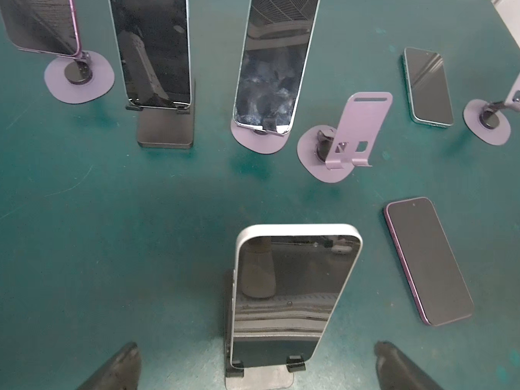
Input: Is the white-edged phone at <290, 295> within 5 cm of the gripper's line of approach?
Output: yes
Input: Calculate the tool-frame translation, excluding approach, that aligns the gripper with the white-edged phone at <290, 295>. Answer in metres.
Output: It's 0.024 m to the right and 0.031 m down.
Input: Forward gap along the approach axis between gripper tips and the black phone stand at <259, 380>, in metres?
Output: Approximately 0.100 m.
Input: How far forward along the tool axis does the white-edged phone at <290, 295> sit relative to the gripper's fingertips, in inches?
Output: Estimated 2.5 in.
